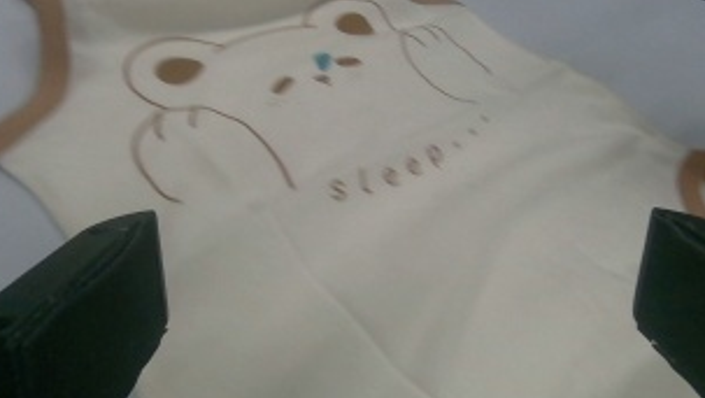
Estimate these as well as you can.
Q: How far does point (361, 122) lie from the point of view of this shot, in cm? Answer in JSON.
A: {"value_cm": 24.6}
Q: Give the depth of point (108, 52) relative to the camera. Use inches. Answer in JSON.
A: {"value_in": 9.7}
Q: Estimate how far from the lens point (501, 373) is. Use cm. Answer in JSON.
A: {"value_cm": 17.1}
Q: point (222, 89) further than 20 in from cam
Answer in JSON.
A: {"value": false}
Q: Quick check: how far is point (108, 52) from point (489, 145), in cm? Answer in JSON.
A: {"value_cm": 19.5}
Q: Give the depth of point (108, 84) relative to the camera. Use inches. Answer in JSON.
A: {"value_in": 9.1}
